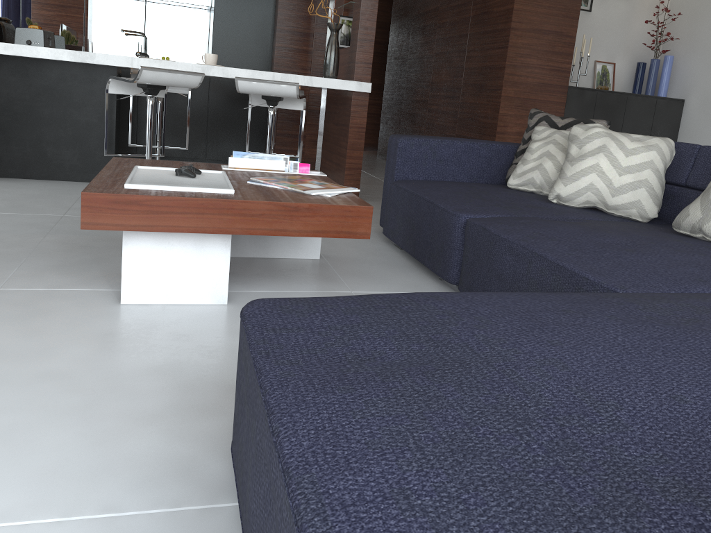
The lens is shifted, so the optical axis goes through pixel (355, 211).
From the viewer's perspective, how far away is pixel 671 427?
2.24 feet

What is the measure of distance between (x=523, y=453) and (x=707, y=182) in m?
1.99

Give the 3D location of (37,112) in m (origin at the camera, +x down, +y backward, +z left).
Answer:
(-0.58, -3.55, 1.84)

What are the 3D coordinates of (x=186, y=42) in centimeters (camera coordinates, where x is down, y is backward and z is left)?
(-154, -558, 154)

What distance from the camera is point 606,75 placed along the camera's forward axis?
5.22 metres

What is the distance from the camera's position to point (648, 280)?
1.43 meters

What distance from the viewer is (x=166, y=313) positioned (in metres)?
1.74

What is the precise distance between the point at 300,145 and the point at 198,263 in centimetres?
253

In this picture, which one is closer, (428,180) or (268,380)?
(268,380)

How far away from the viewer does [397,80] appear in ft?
22.1

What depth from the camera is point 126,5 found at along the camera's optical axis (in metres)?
5.38

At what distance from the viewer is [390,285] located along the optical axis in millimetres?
2218

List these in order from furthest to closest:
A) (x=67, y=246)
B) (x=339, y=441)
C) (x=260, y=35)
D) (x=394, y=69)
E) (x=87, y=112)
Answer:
(x=394, y=69) > (x=260, y=35) > (x=87, y=112) > (x=67, y=246) > (x=339, y=441)

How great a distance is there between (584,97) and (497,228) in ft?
10.8

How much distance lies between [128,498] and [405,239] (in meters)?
1.78

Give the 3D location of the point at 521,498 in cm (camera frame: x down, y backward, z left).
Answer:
(26, -55, -15)

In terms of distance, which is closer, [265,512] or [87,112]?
[265,512]

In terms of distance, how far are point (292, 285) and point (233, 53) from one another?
3435 millimetres

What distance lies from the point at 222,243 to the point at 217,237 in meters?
0.02

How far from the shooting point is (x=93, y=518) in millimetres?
912

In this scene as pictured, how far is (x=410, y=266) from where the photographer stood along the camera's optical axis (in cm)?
250

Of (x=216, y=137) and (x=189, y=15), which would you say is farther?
(x=189, y=15)

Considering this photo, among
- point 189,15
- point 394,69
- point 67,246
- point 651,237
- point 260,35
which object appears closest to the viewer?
point 651,237
